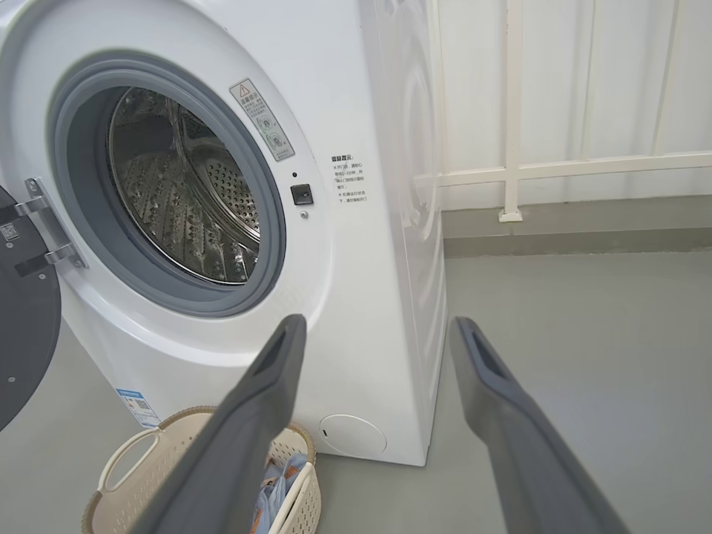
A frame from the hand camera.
Seen from the camera, the point at (250, 322) lies at a depth of 0.52 metres.
Comparing the point at (36, 251) with the point at (216, 19), the object at greater depth is the point at (36, 251).
The picture puts the point at (490, 130) at a depth of 1.02 metres.
Of the two, the point at (400, 278) and the point at (141, 319), the one nearest the camera is the point at (400, 278).
The point at (246, 291) appears at a camera distance of 0.48 metres.
The real-world distance between the point at (490, 130) and the point at (216, 19) is approximately 0.89 metres.
In the real scene, the point at (141, 319) and the point at (36, 251) are separated by 0.17 metres, point to point.
